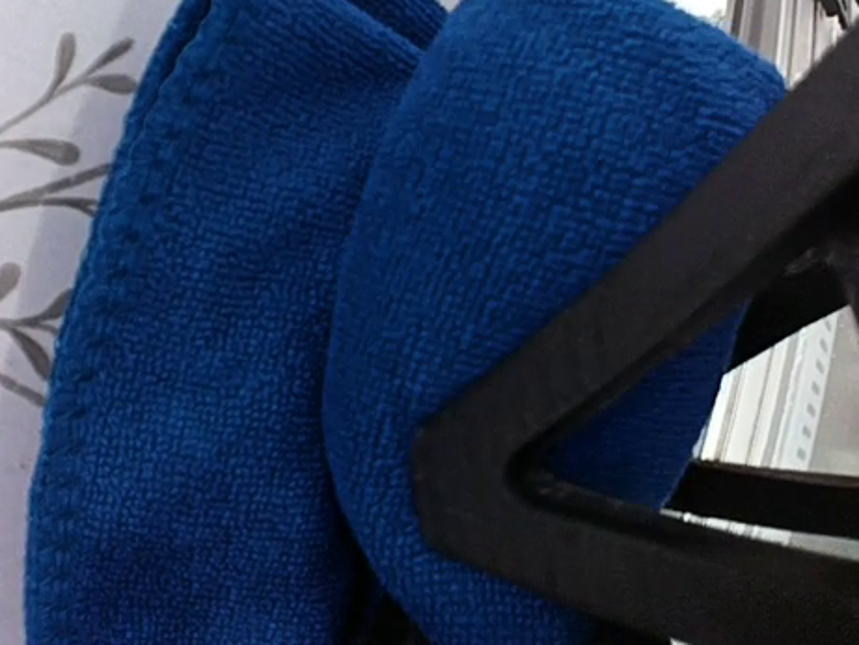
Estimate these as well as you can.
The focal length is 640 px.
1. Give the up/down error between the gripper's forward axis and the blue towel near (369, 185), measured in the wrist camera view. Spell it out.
Up: six centimetres.
